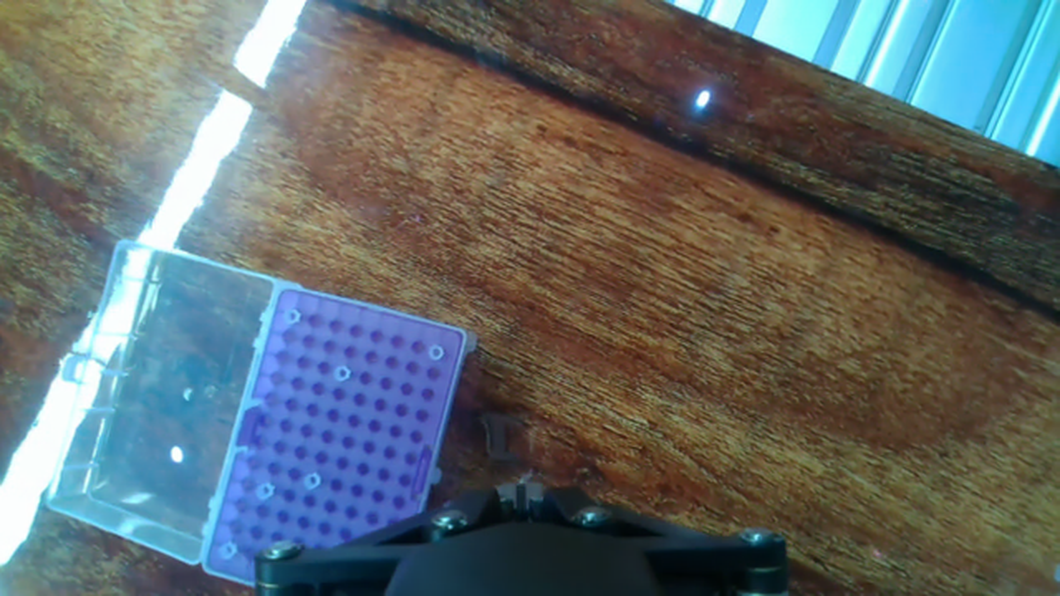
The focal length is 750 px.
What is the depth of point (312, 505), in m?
0.31
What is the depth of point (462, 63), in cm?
36.1
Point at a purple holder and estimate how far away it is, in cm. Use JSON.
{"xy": [328, 474], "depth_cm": 30.6}
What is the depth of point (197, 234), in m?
0.36
